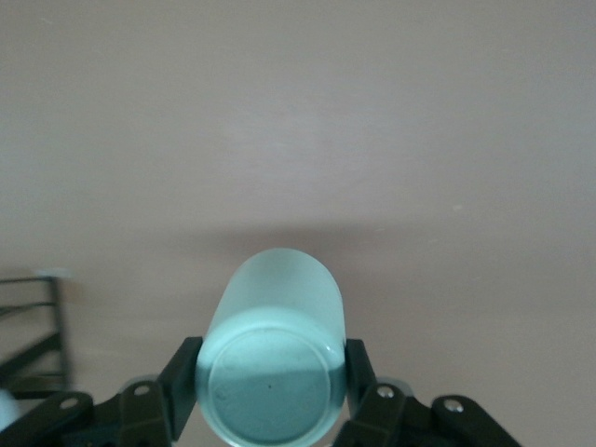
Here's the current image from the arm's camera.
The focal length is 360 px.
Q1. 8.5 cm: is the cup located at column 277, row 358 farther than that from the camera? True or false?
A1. true

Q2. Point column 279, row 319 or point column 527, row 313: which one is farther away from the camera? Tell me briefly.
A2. Point column 527, row 313 is further.

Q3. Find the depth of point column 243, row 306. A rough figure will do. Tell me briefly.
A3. Estimated at 13 cm.

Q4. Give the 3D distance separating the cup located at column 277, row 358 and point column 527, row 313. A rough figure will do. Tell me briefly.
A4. ~37 cm

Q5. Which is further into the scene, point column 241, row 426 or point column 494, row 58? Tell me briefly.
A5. Point column 494, row 58 sits farther back.

